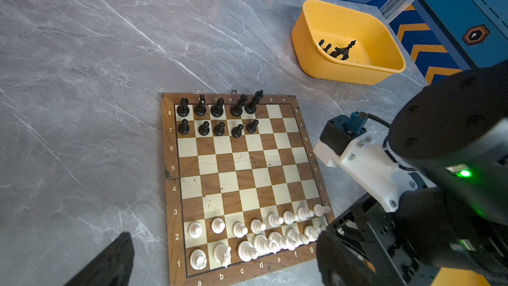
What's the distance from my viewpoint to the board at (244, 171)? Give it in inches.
11.1 inches.

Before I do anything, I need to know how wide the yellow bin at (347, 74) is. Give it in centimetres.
25.9 centimetres.

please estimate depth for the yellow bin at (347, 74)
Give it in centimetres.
41.0 centimetres.

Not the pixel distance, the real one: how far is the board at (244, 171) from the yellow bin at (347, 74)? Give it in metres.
0.309 metres.

